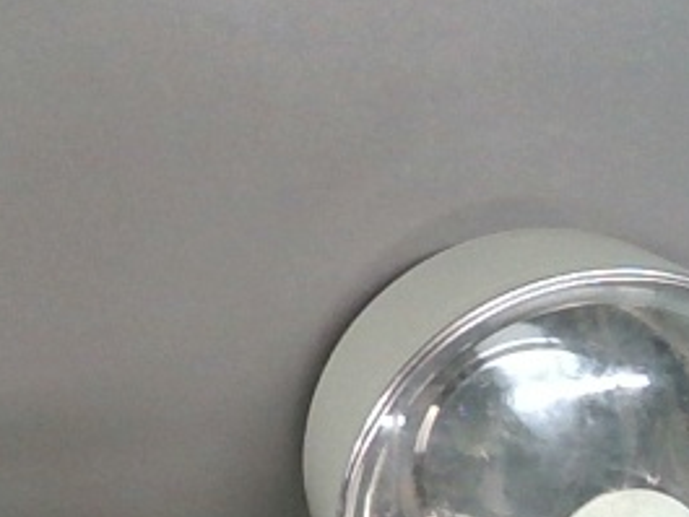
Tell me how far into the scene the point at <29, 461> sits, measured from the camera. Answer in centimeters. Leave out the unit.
55.8
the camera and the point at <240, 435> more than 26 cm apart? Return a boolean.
true
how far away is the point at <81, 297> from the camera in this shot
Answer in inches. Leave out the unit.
21.6
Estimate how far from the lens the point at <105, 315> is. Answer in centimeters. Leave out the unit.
55.3
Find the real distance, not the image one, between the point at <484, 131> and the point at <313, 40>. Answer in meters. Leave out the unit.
0.106
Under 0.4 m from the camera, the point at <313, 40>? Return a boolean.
false
